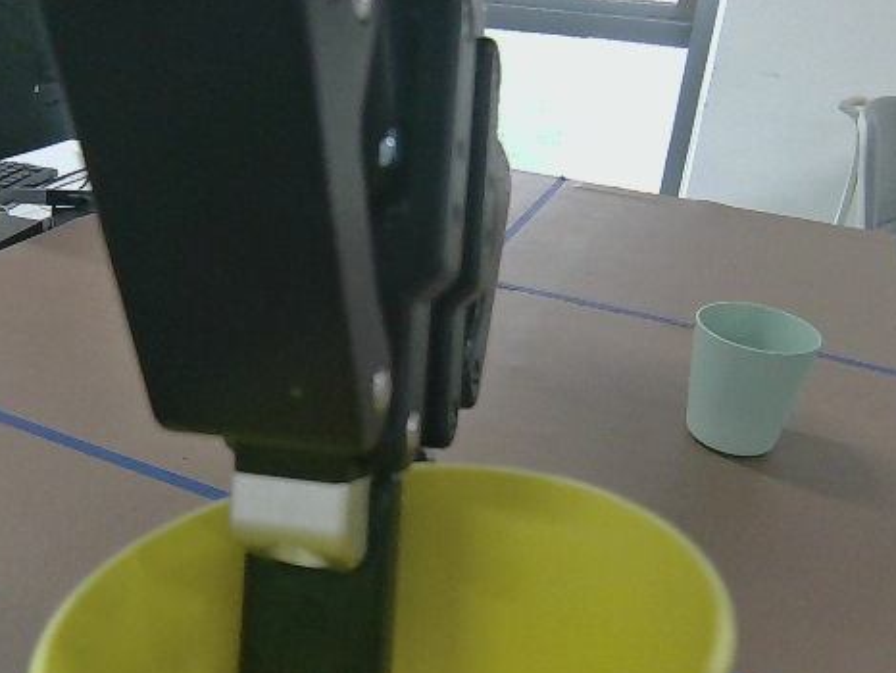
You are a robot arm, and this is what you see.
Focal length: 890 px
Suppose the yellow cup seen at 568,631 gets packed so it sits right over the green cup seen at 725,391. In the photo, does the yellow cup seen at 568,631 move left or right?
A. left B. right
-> B.
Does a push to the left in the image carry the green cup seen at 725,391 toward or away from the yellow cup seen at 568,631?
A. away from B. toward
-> B.
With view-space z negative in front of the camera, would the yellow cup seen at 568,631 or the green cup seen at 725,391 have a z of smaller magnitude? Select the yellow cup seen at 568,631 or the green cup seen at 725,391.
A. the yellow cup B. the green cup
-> A.
